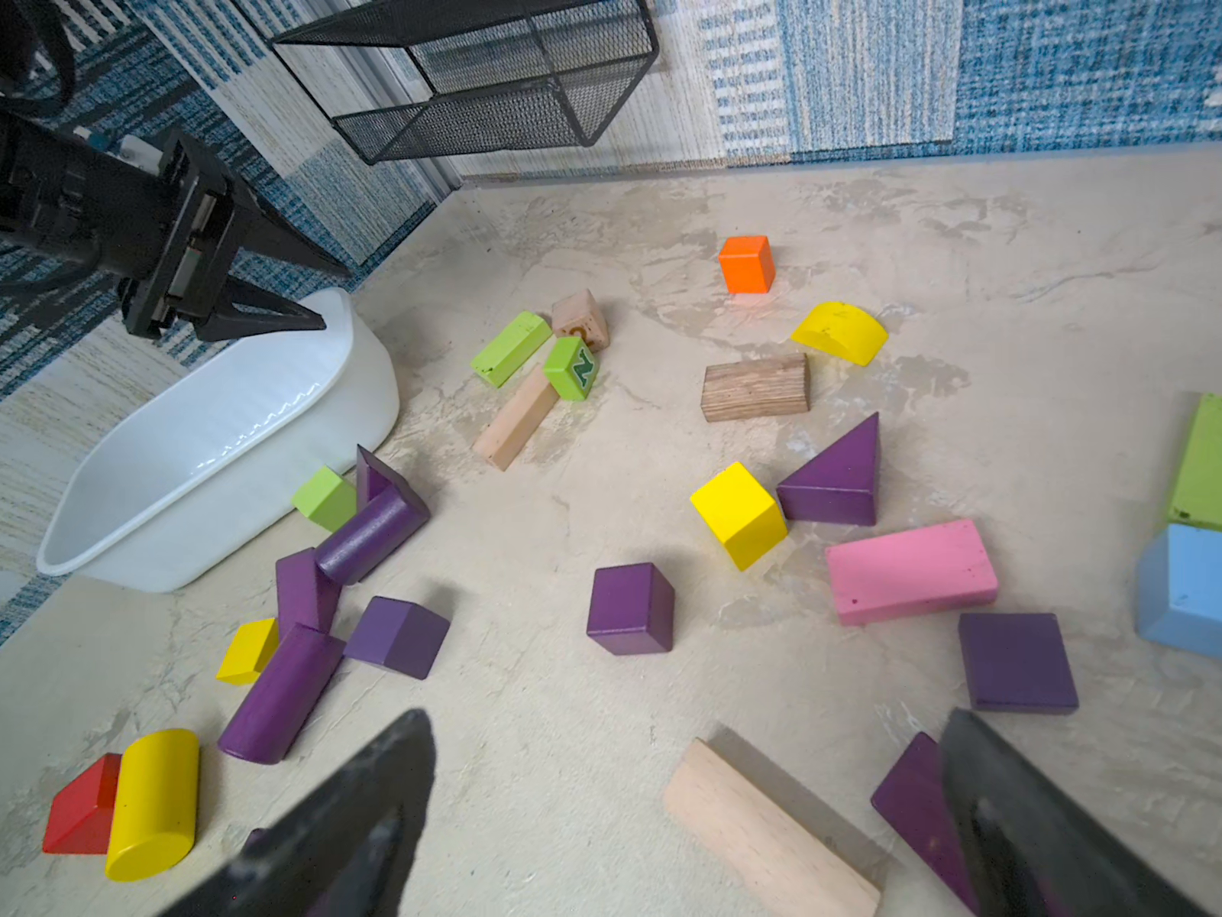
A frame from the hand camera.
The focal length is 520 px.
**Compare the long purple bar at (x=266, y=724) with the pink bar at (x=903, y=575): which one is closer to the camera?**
the pink bar

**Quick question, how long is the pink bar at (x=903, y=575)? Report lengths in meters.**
approx. 0.061 meters

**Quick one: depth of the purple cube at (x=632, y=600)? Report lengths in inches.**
approx. 8.9 inches

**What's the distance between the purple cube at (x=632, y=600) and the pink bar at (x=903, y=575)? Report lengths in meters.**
approx. 0.113 meters

